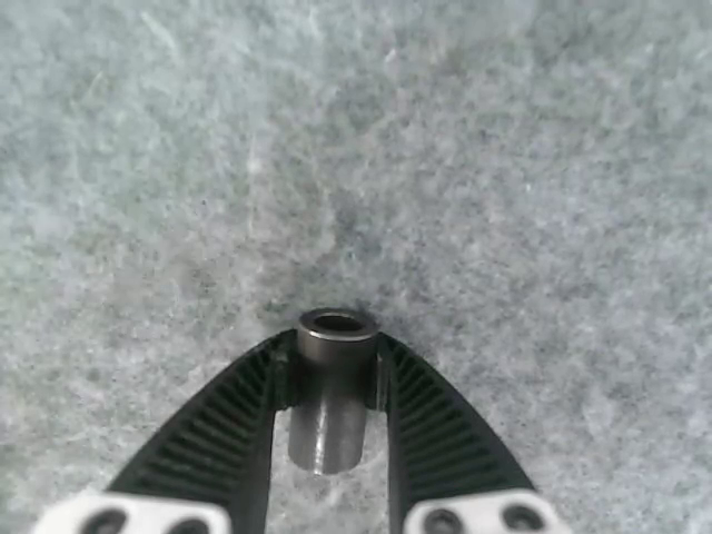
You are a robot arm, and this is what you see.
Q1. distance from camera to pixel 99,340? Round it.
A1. Approximately 5 inches

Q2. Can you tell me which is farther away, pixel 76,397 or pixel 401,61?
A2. Pixel 76,397

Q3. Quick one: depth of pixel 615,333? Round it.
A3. Approximately 5 inches

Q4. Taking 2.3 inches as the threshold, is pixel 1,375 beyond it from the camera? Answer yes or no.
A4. Yes

